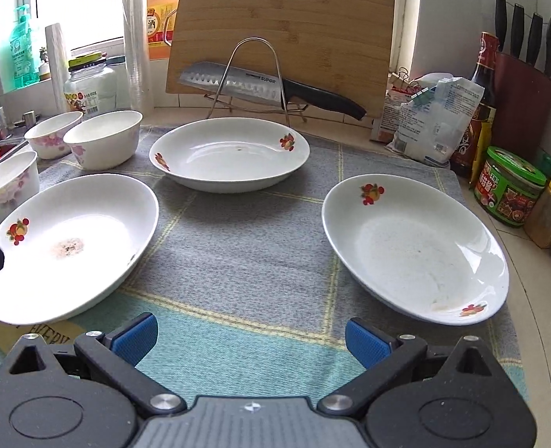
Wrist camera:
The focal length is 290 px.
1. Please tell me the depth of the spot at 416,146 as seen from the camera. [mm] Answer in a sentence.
The z-distance from the camera to the spot at 416,146 is 399 mm.
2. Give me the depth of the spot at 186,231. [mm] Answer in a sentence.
The depth at the spot at 186,231 is 249 mm.
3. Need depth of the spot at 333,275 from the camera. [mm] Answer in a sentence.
The distance from the camera to the spot at 333,275 is 221 mm.
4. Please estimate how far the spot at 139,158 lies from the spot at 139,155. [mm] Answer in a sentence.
The direct distance between the spot at 139,158 and the spot at 139,155 works out to 11 mm.
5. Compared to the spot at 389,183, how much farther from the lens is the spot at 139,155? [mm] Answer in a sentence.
The additional distance from the camera to the spot at 139,155, beyond the spot at 389,183, is 76 mm.
